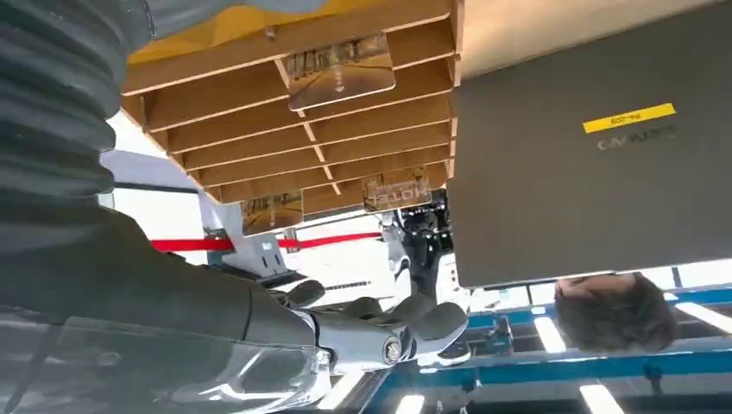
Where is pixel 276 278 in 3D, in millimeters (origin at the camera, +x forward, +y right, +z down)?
(1585, -381, 291)

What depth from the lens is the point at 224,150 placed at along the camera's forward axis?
0.893 ft

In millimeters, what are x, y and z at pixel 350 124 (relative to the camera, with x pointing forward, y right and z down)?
(264, -12, -60)

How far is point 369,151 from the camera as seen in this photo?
0.284 m

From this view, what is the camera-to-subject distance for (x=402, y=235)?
215.6cm

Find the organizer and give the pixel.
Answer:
[293,112]

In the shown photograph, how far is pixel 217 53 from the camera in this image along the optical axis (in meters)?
0.202

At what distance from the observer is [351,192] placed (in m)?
0.332

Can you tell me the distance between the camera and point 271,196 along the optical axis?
32.0 cm

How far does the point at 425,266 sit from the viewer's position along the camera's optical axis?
7.048 ft

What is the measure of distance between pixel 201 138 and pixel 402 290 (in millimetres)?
1897

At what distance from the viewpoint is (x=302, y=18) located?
0.651ft
